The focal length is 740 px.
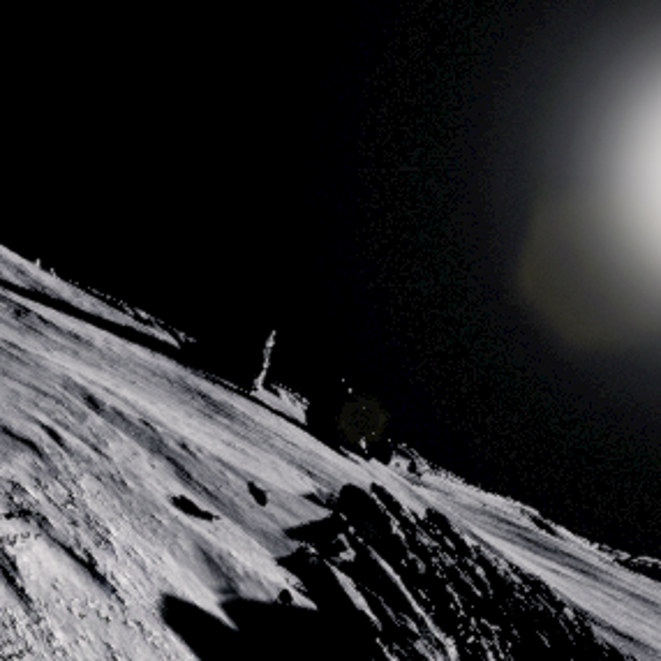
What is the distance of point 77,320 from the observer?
42.2 metres

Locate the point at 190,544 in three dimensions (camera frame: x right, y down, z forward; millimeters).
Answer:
(-1568, 2385, 7817)

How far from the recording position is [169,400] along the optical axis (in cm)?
2318

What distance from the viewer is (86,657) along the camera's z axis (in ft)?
12.3

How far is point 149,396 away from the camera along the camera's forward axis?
69.2 ft

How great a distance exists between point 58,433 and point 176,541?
6.00ft

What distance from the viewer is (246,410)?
36834 mm

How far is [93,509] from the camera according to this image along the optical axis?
249 inches

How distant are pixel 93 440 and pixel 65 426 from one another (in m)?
0.60

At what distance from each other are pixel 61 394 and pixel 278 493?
495 cm

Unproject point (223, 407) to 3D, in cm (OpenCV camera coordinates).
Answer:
(-475, 350, 3174)

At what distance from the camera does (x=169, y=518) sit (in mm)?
8040

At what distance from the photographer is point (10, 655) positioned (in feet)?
9.99

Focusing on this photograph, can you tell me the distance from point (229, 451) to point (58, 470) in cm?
1041

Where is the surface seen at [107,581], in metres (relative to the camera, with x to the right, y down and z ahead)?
(-1.59, 1.77, 4.87)

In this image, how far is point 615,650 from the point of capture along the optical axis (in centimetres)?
3730
